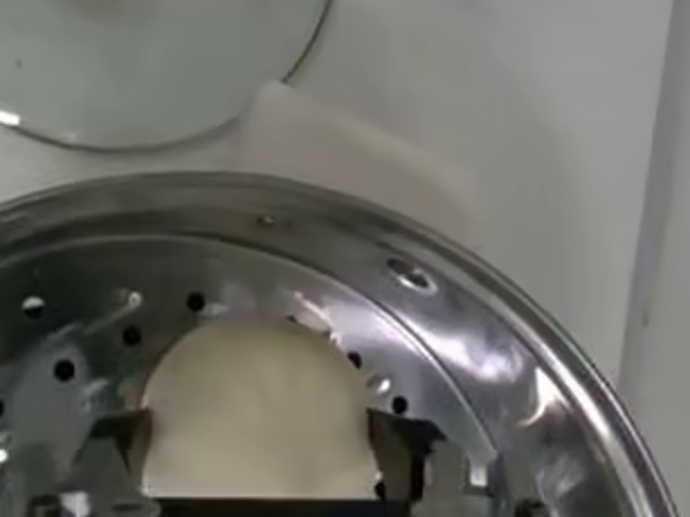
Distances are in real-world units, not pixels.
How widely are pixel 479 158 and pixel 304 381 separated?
0.29 m

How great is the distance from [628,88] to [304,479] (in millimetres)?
415

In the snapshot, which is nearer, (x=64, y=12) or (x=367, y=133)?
(x=64, y=12)

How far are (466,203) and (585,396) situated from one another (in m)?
0.24

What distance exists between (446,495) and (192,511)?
5.6cm

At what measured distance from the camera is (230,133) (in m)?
0.41

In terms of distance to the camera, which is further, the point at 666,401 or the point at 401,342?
the point at 666,401

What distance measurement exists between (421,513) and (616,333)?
15.37 inches

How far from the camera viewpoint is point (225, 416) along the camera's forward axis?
226 millimetres

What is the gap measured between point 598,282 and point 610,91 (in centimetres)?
13.1

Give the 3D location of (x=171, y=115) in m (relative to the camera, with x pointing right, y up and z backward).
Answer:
(-0.096, 0.079, -0.396)

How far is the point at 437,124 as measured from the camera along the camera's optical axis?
47.1 centimetres

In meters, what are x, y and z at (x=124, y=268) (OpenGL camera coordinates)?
(-0.077, -0.004, -0.247)

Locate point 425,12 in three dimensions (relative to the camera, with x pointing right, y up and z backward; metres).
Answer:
(0.049, 0.155, -0.475)

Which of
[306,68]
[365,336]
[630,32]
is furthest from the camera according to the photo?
[630,32]

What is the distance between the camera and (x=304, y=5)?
432 millimetres

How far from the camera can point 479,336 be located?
255 mm

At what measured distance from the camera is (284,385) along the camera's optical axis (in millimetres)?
230

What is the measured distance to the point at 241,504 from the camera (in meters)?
0.16

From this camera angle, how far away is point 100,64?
1.259ft

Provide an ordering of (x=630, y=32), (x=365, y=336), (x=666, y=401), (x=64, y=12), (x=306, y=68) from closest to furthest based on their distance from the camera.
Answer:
(x=365, y=336)
(x=64, y=12)
(x=306, y=68)
(x=666, y=401)
(x=630, y=32)

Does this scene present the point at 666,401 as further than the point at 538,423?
Yes

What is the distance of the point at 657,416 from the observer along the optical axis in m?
0.49
